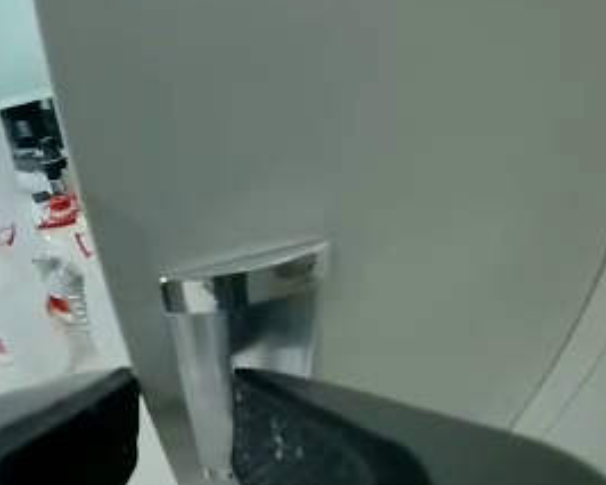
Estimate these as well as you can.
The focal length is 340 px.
1. Tell me if the point at <33, 319> is beyond 54 cm from the camera.
[A] Yes
[B] No
[A]
2. How long would a straight line from the point at <3, 162> to the point at <183, 235> be?
[A] 236 cm
[B] 137 cm
[B]
3. Is the point at <3, 162> in front of the point at <183, 235>, as seen from the camera?
[A] No
[B] Yes
[A]
4. How far is the point at <10, 260> from me, looking through this camera?
[A] 38 cm
[B] 68 cm
[C] 21 cm
[D] 12 cm
[B]
5. What's the distance from my viewpoint to the point at <60, 297>?
[A] 82 cm
[B] 177 cm
[C] 38 cm
[A]
